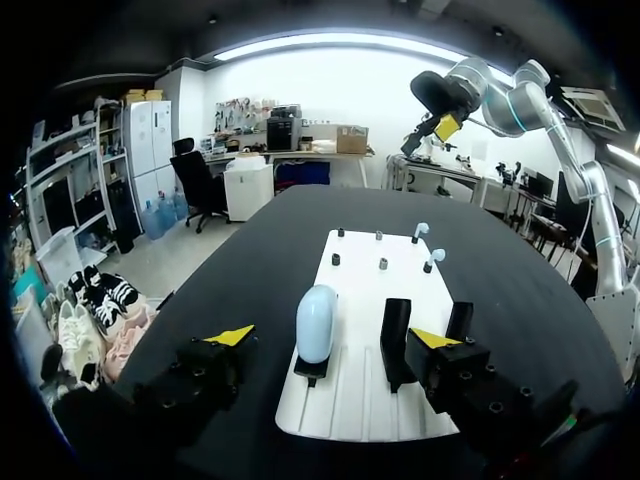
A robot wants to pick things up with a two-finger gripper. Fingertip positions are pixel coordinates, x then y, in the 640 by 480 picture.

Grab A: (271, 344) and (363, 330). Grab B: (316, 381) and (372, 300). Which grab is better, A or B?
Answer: A

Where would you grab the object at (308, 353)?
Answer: [[286, 331], [349, 342]]

